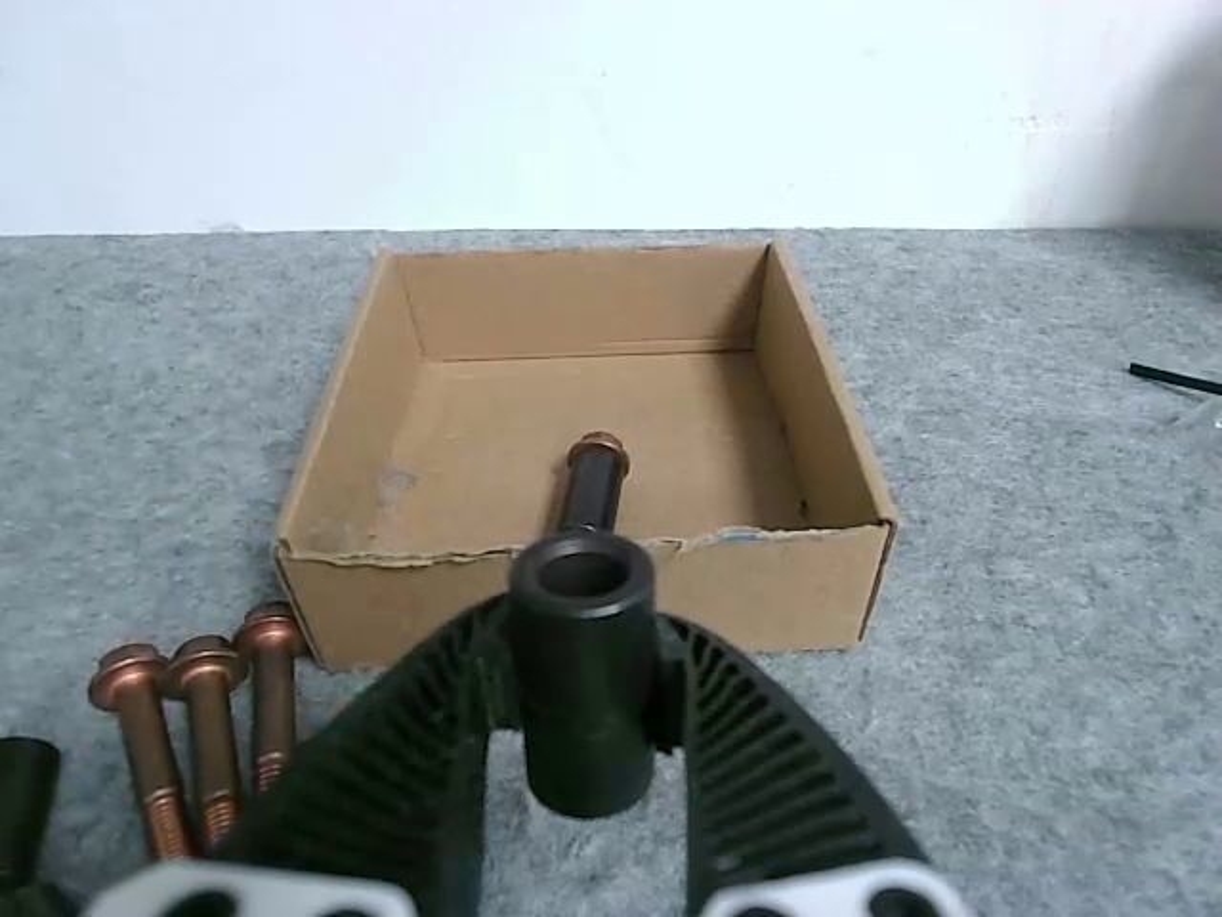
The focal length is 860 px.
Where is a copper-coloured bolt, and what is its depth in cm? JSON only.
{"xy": [205, 669], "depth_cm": 22.9}
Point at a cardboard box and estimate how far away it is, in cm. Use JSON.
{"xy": [485, 358], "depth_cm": 35.8}
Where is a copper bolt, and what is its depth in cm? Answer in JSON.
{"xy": [128, 669], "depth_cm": 22.7}
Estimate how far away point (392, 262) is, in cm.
32.0
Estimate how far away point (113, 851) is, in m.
0.203
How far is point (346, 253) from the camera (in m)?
0.435
